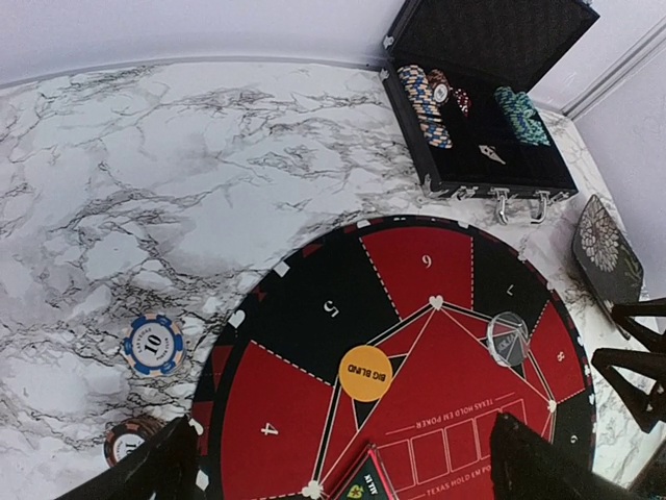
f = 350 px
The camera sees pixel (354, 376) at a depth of 28 centimeters.
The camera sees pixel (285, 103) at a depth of 38 centimeters.
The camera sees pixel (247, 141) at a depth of 34 centimeters.
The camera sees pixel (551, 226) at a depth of 46 centimeters.
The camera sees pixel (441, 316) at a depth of 33 centimeters.
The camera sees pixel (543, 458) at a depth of 6 centimeters.
